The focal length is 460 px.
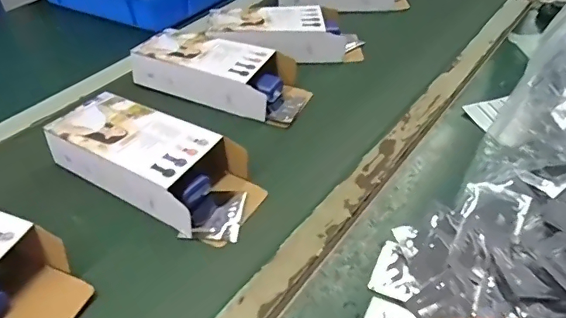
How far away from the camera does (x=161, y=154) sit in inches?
19.99

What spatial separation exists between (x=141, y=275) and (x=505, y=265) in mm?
379

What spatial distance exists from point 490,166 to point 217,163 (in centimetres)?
29.7

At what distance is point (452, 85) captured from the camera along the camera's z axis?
0.670 meters

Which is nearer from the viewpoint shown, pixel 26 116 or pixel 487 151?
pixel 487 151

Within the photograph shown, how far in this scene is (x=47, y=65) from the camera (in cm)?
172.2

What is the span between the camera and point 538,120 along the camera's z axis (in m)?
0.528

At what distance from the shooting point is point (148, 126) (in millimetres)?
544

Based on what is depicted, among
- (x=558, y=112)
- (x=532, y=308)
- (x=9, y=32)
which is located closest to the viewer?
(x=532, y=308)

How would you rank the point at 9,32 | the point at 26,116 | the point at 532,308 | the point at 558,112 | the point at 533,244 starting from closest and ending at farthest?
1. the point at 532,308
2. the point at 533,244
3. the point at 558,112
4. the point at 26,116
5. the point at 9,32

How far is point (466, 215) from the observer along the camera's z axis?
0.478 metres

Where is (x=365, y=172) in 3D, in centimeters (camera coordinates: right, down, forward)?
(9.7, 1.6, 54.7)

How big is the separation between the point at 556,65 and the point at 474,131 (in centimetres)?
12.3

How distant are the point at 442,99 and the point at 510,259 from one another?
10.94 inches

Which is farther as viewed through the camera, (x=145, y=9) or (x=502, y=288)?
(x=145, y=9)

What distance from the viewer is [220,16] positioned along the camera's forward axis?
74.4cm

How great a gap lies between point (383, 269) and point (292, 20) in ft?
1.472

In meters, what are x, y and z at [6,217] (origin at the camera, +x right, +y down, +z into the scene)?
(-0.260, 0.055, 0.437)

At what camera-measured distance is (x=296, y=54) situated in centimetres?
75.0

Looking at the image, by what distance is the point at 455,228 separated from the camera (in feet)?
1.518

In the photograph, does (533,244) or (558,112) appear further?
(558,112)

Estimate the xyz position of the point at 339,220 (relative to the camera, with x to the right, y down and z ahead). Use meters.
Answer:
(0.060, 0.065, 0.493)

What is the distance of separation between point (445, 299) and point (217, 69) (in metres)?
0.409
